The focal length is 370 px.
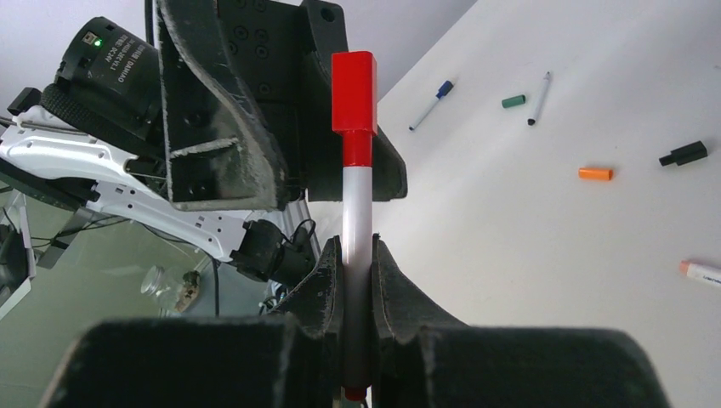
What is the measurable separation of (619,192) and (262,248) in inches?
18.41

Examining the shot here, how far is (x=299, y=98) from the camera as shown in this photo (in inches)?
7.25

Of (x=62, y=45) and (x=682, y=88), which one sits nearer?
(x=682, y=88)

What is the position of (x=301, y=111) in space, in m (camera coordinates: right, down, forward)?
(-0.031, -0.046, 0.184)

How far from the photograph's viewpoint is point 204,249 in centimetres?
52.7

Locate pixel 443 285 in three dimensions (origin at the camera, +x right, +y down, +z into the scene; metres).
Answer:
(0.100, 0.101, 0.459)

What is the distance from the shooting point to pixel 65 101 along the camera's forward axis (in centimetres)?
20.8

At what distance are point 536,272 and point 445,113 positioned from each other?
1.045 ft

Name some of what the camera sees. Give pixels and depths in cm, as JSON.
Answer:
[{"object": "orange-ended pen", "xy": [701, 272], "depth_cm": 29.4}, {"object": "blue-capped pen", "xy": [431, 104], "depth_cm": 64.5}, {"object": "red cap", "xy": [354, 102], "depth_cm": 10.9}, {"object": "black cap", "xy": [683, 153], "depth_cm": 34.0}, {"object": "green cap", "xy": [512, 101], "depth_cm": 51.4}, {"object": "dark-tipped pen", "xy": [540, 97], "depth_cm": 49.0}]

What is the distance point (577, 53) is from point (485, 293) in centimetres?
34.5

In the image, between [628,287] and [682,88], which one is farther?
[682,88]

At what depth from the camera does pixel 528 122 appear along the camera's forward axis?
1.581ft

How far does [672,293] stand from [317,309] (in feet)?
1.161

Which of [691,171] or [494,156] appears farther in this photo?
[494,156]

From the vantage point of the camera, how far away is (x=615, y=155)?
1.277 ft

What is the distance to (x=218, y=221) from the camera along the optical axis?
1.738ft

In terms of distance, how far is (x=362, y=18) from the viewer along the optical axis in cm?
73.0

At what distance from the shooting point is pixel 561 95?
0.471 m
